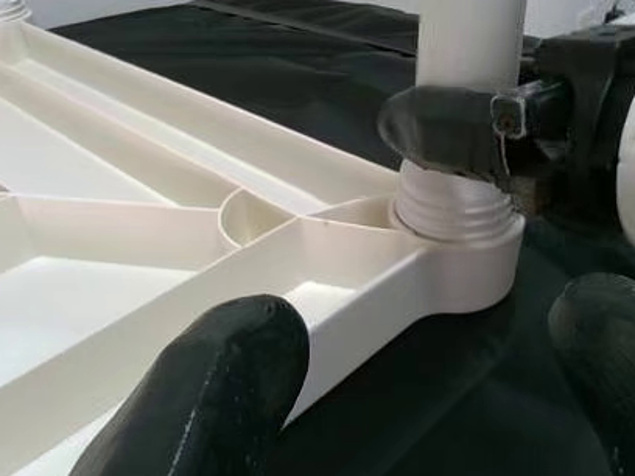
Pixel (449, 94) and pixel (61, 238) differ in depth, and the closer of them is pixel (449, 94).
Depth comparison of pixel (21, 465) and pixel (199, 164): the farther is pixel (199, 164).
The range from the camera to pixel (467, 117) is 0.175 m.
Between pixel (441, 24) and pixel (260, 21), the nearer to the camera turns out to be pixel (441, 24).
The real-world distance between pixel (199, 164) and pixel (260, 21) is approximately 0.335 m.
